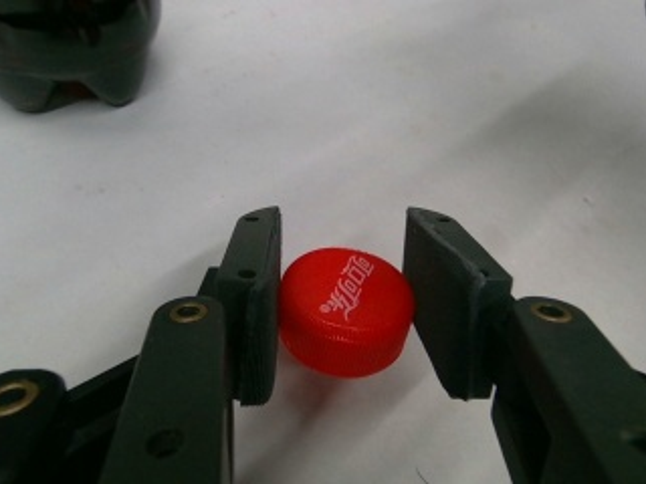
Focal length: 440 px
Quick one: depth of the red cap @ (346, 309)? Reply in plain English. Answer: Maybe 89 mm.
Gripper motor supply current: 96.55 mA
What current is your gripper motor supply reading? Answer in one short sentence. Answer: My gripper motor supply current reads 96.55 mA.
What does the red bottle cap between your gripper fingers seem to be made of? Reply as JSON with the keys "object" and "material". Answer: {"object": "red bottle cap", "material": "plastic"}
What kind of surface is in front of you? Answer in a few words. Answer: A plain, whitish surface
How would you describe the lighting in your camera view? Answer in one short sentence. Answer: The lighting is soft and rather dim, with faint, blurry shadows.
